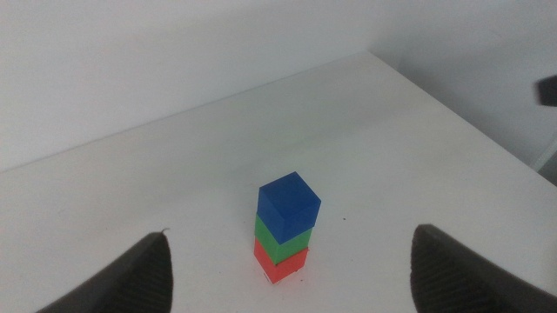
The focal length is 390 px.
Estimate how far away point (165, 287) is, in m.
0.112
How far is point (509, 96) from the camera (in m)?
0.850
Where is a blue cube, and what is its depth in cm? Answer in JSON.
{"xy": [289, 203], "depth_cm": 42.1}
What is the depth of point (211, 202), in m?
0.589
